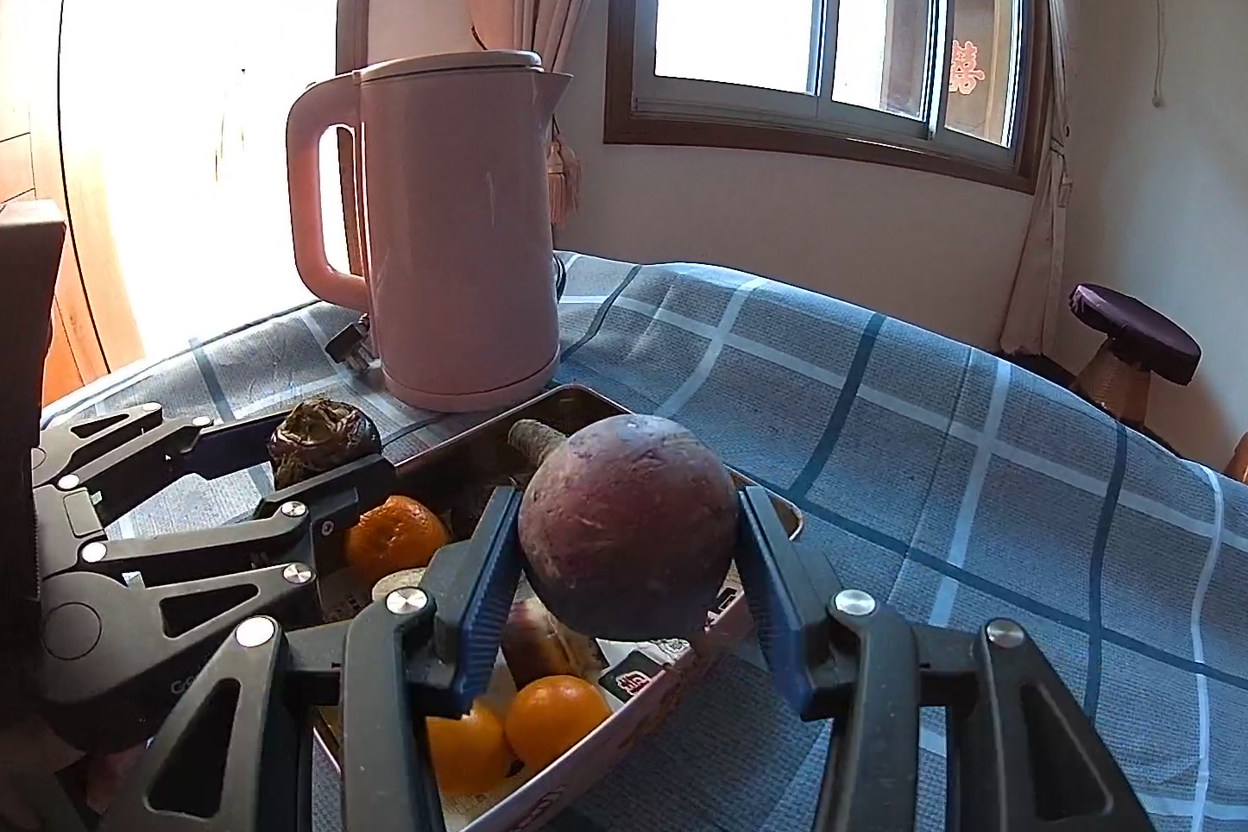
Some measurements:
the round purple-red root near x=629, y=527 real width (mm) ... 43
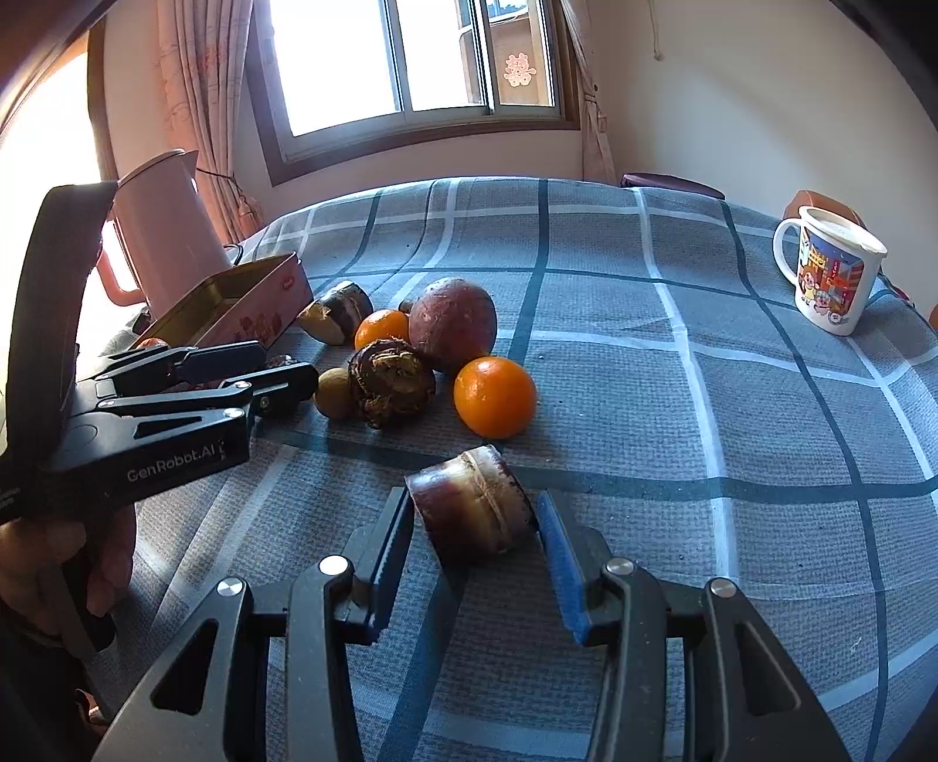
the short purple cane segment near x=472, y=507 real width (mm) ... 32
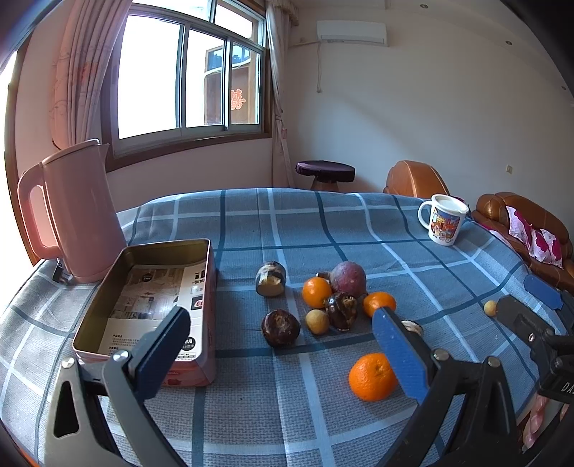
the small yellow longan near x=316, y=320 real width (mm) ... 25
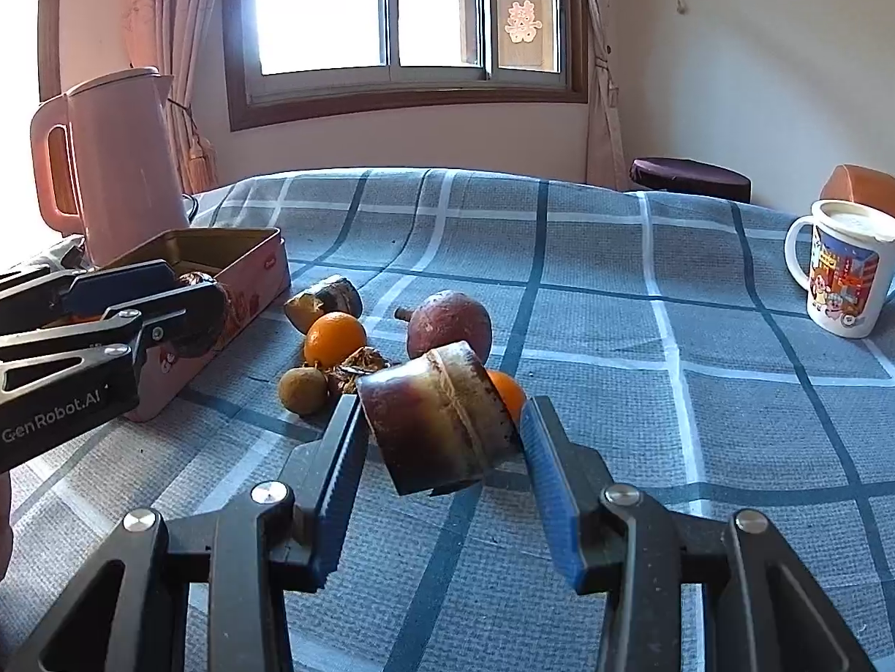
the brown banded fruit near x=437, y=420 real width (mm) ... 33
